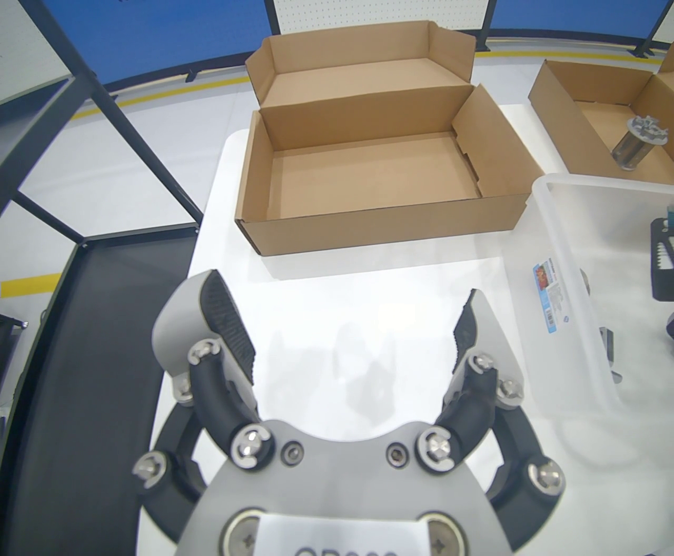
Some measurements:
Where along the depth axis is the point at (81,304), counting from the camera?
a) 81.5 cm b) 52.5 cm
b
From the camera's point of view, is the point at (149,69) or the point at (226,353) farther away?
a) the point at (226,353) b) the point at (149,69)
b
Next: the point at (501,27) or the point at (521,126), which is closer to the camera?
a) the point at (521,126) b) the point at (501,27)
a
